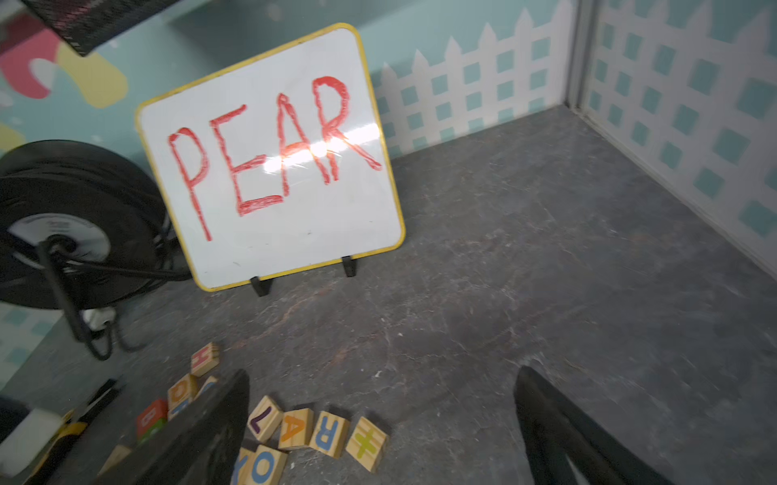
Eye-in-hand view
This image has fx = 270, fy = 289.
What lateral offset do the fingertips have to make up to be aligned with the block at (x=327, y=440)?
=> 0.054 m to the left
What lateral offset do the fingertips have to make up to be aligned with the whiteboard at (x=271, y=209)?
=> 0.167 m to the left
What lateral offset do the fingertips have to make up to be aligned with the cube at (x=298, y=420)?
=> 0.090 m to the left
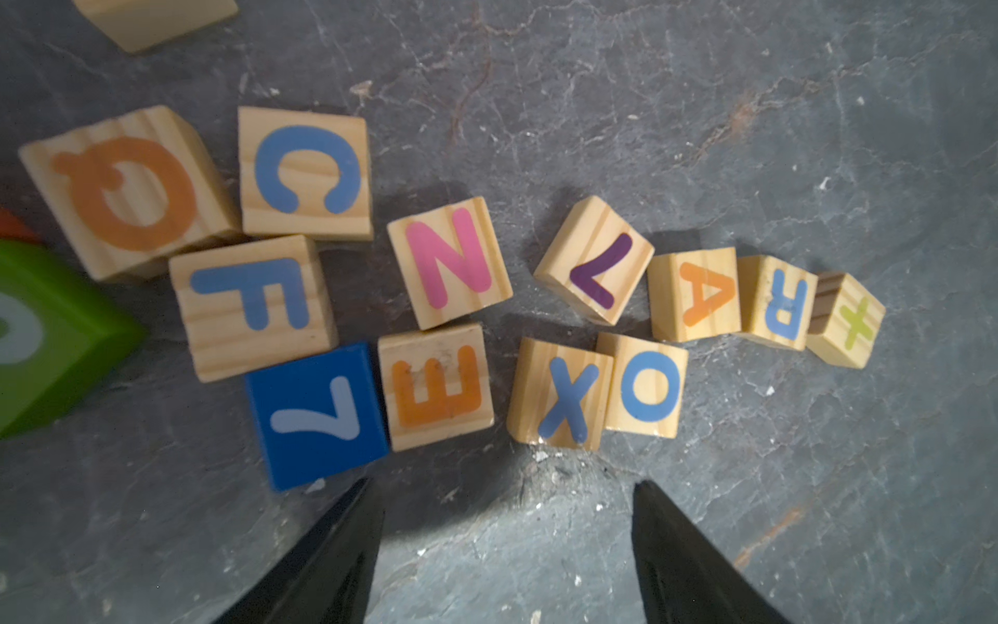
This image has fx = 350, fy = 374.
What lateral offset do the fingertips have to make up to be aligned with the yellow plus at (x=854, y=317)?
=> 0.151 m to the right
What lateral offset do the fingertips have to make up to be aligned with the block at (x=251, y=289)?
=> 0.063 m to the left
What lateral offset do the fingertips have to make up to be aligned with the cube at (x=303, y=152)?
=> 0.052 m to the left
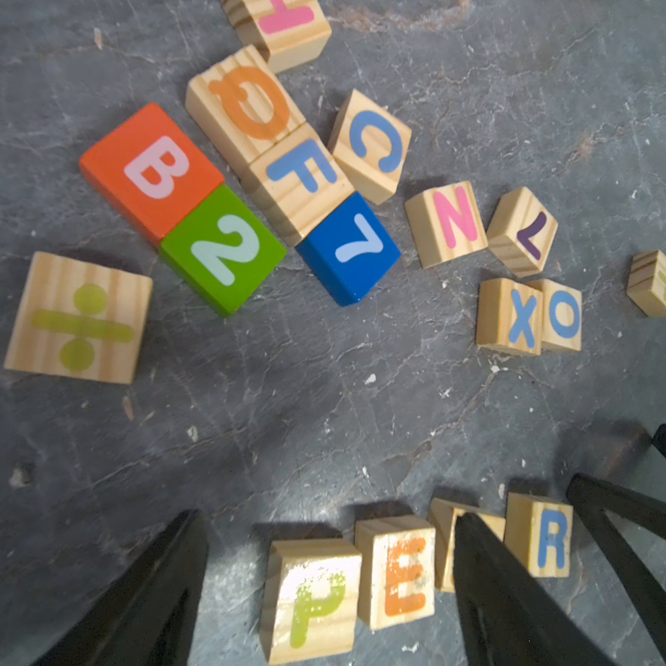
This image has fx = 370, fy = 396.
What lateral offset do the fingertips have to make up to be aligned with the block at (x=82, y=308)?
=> 0.067 m to the left
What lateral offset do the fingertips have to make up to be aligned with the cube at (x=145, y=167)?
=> 0.054 m to the left
